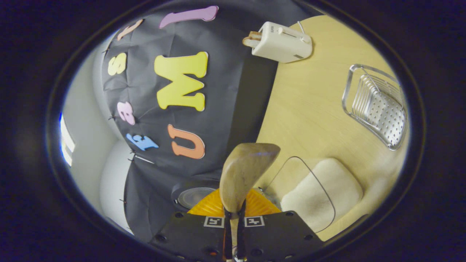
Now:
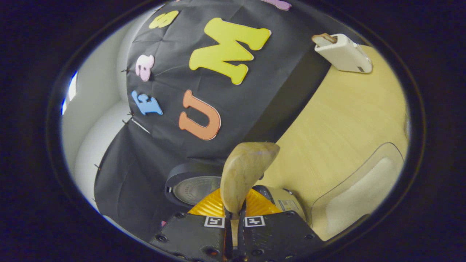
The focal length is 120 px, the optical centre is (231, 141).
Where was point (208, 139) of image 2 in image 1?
[200, 158]
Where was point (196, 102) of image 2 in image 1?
[179, 132]
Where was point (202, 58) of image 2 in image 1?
[166, 97]
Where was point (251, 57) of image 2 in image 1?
[202, 85]
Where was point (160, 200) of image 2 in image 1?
hidden
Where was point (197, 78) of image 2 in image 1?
[171, 114]
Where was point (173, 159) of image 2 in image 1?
[181, 180]
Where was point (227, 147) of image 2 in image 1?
[217, 160]
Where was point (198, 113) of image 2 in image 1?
[184, 140]
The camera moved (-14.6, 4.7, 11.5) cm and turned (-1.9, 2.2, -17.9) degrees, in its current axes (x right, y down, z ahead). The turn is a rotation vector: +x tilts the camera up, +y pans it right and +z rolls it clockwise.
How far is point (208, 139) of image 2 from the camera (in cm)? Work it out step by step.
Same point in image 1: (200, 158)
Lens distortion: small
Corrected for the turn = (200, 158) rotated by (1.9, -2.2, 17.9) degrees = (192, 143)
Disparity in x = 192 - 208 = -16 px
Pixels from centre = 192 - 231 = -39 px
Depth = (focal length * move right - pixels from centre * move ahead) / disparity = (120 * (-14.6) - (-39) * 11.5) / (-16) = (-1752 - (-448.5)) / (-16) = -1303.5 / (-16) = 81.5 cm
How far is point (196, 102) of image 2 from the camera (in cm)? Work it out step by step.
Same point in image 1: (179, 132)
Lens distortion: too large to triangulate
Estimated depth ≈ 63.9 cm
